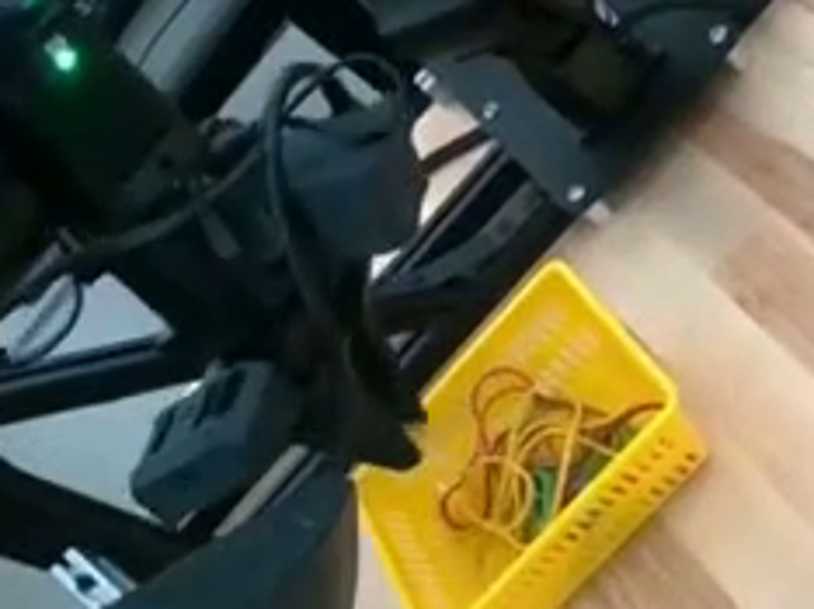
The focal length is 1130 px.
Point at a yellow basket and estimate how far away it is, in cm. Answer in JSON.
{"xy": [499, 593], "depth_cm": 46.7}
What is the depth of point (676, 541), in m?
0.49
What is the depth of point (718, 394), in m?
0.51
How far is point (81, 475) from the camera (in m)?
0.60
